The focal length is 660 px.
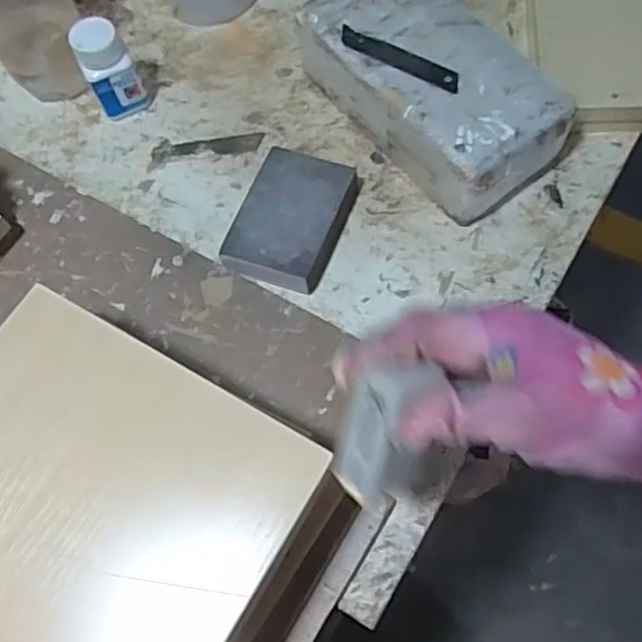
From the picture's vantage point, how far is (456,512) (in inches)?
48.27

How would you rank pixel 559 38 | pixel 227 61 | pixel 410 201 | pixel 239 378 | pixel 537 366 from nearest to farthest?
pixel 537 366 < pixel 239 378 < pixel 410 201 < pixel 227 61 < pixel 559 38

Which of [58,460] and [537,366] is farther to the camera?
[58,460]

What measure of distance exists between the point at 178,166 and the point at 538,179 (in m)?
0.283

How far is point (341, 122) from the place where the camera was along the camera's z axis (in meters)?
0.540

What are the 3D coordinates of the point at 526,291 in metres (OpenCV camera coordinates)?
(0.143, -0.021, 0.462)

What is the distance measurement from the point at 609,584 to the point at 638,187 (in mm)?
954

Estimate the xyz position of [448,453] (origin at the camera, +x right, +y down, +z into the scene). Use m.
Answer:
(0.081, 0.084, 0.421)

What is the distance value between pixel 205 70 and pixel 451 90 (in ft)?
0.760

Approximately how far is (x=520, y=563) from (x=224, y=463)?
1.032 metres

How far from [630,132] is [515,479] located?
2.766ft

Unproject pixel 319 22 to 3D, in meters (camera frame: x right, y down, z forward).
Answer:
(-0.001, -0.225, 0.498)

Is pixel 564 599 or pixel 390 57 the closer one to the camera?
pixel 390 57

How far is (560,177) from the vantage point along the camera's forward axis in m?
0.502

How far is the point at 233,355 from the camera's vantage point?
44.7 centimetres

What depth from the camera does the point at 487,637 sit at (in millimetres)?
1171

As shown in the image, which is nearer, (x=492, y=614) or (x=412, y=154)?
(x=412, y=154)

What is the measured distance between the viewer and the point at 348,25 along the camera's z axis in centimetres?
49.1

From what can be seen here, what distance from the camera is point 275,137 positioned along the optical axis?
537mm

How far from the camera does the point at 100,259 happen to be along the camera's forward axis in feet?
1.604

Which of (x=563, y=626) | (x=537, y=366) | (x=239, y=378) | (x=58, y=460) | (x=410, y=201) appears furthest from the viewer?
(x=563, y=626)

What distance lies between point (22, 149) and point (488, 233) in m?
0.389

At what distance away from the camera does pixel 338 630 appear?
3.800 feet
